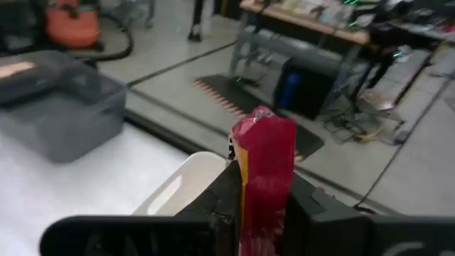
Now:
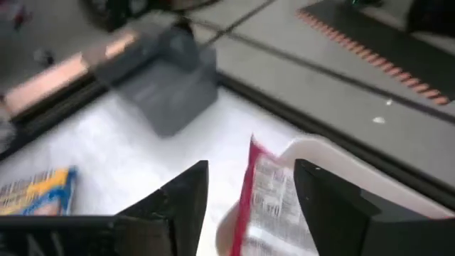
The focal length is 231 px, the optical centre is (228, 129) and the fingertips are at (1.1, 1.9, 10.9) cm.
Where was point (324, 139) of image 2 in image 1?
[215, 153]
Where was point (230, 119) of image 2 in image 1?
[133, 150]
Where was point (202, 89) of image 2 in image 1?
[108, 120]
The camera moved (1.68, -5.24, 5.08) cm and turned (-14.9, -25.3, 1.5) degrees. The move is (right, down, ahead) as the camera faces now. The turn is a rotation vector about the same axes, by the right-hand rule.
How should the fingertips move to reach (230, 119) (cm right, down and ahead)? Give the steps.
Same point in image 1: (133, 150)
Lens distortion: small
Without the rotation = (133, 150) rotated by (14.9, 25.3, -1.5) degrees = (240, 90)
Shift in y = 90 - 119 = -29 px
Pixels from centre = 90 - 129 = -39 px
Depth = (focal length × move down - pixels from centre × move ahead) / shift = (231 × (-5.24) - (-39) × 5.08) / (-29) = (-1210.44 - (-198.12)) / (-29) = -1012.32 / (-29) = 34.9 cm
Right of the camera = (x - centre x) × depth / focal length = (230 - 228) × 34.9 / 231 = 0.3 cm
Down from the camera = (y - centre y) × depth / focal length = (119 - 129) × 34.9 / 231 = -1.5 cm
Offset = (right, down, depth) - fingertips = (0.3, -1.5, 34.9) - (1.1, 1.9, 10.9) = (-0.8, -3.4, 24.0) cm
If I closed now, would that point be between the fingertips? no
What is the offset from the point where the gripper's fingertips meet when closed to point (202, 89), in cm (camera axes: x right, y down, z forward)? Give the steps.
Same point in image 1: (108, 120)
Lens distortion: small
Without the rotation = (108, 120) rotated by (14.9, 25.3, -1.5) degrees = (217, 63)
Shift in y = 63 - 89 = -26 px
Pixels from centre = 63 - 129 = -66 px
Depth = (focal length × move down - pixels from centre × move ahead) / shift = (231 × (-5.24) - (-66) × 5.08) / (-26) = (-1210.44 - (-335.28)) / (-26) = -875.16 / (-26) = 33.7 cm
Right of the camera = (x - centre x) × depth / focal length = (202 - 228) × 33.7 / 231 = -3.8 cm
Down from the camera = (y - centre y) × depth / focal length = (89 - 129) × 33.7 / 231 = -5.8 cm
Offset = (right, down, depth) - fingertips = (-3.8, -5.8, 33.7) - (1.1, 1.9, 10.9) = (-4.9, -7.7, 22.8) cm
If I closed now, would that point be between the fingertips? no
